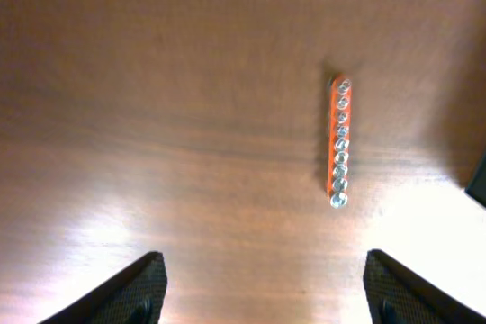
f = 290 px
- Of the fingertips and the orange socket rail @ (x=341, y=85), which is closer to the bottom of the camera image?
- the fingertips
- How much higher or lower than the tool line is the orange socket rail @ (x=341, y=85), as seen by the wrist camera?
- 22 millimetres up
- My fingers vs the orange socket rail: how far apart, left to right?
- 63 millimetres to the right
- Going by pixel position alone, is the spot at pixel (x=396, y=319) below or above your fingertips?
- below
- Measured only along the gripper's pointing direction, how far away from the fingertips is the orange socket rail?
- 181 millimetres
